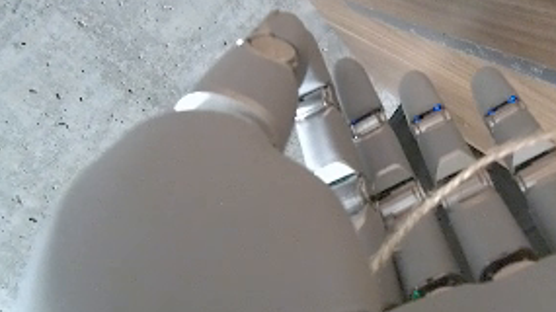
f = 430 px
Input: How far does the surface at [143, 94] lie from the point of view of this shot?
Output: 793 millimeters
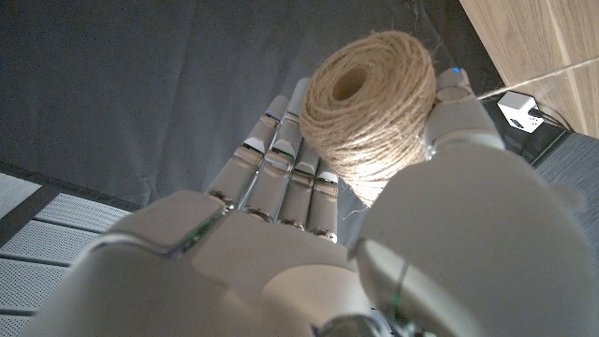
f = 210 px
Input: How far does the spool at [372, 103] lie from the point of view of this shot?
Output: 87 millimeters
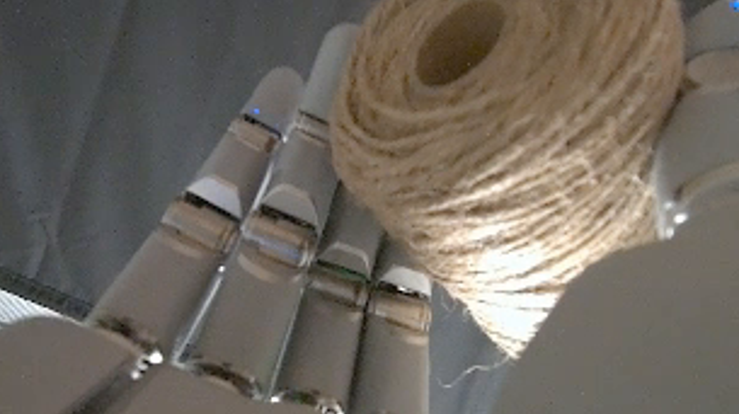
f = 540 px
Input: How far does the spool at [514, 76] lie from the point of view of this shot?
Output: 93 millimeters
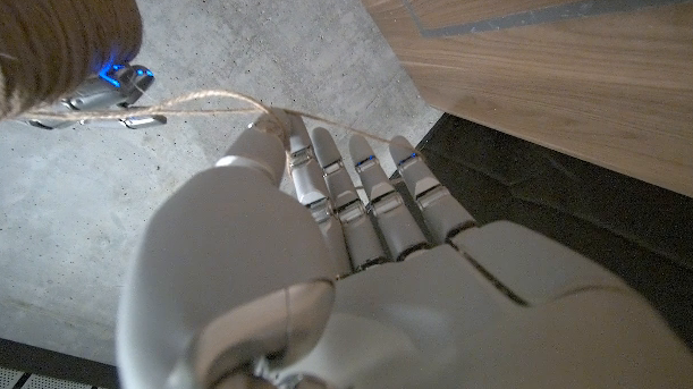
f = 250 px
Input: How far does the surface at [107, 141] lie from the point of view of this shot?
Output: 693 millimeters
